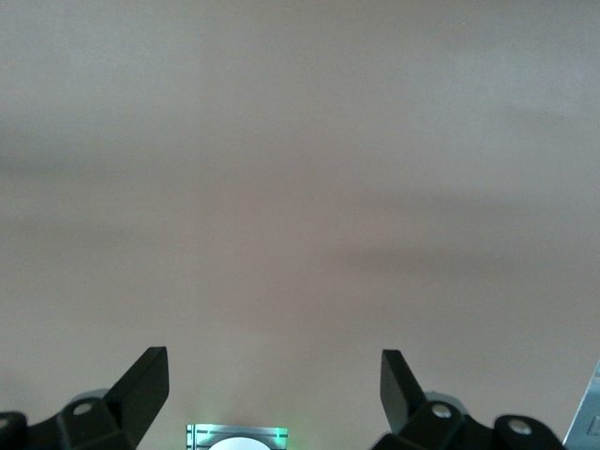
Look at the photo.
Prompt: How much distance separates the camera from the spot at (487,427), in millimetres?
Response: The range from the camera to the spot at (487,427) is 104 mm.

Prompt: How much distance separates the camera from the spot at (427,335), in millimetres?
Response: The range from the camera to the spot at (427,335) is 646 mm.

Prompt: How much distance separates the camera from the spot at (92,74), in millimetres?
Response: The range from the camera to the spot at (92,74) is 497 mm.

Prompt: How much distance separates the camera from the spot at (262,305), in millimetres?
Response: The range from the camera to the spot at (262,305) is 617 mm.

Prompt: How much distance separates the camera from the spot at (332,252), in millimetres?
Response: The range from the camera to the spot at (332,252) is 591 mm.

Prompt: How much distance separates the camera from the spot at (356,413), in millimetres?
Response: The range from the camera to the spot at (356,413) is 697 mm.

